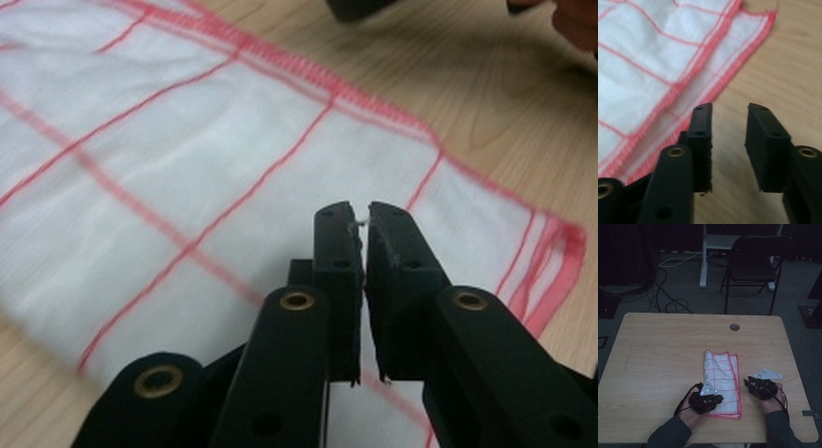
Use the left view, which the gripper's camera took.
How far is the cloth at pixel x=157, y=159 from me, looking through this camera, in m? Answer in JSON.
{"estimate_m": 0.149}
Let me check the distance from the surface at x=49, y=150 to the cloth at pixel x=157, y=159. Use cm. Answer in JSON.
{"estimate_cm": 3.5}
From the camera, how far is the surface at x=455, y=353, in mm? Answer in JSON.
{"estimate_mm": 60}
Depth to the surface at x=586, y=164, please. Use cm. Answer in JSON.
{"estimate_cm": 17.2}
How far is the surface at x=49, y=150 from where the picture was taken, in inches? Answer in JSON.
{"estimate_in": 5.6}
